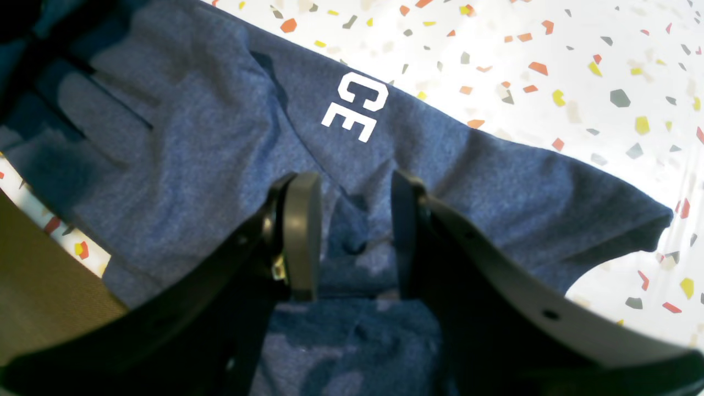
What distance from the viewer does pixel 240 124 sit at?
0.669 ft

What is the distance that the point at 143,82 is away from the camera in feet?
0.709

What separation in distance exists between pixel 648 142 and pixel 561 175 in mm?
73

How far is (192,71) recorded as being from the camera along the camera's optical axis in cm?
21.7

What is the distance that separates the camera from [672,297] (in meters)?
0.183

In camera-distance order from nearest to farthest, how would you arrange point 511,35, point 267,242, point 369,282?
point 267,242, point 369,282, point 511,35

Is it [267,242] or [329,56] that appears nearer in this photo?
[267,242]

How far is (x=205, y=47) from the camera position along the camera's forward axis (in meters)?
0.217

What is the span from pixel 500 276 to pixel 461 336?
22mm

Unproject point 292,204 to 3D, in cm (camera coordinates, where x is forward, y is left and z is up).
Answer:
(9.1, 1.8, -0.2)

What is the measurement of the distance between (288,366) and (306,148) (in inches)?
5.36

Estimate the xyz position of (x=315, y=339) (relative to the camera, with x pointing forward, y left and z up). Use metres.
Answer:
(0.175, 0.021, -0.082)

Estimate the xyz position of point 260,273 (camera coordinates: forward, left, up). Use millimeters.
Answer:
(83, 25, -21)

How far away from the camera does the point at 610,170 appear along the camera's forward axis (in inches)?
7.90

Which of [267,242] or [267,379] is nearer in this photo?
[267,242]

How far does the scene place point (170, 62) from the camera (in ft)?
0.730

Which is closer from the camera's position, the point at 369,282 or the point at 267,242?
the point at 267,242

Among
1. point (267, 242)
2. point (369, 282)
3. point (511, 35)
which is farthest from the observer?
point (511, 35)

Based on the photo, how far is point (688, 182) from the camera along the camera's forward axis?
0.646 ft

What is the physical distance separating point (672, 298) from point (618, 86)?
0.481 feet

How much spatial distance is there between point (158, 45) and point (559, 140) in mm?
300

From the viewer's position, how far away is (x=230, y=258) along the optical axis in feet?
0.242

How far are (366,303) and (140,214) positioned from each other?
0.157 meters
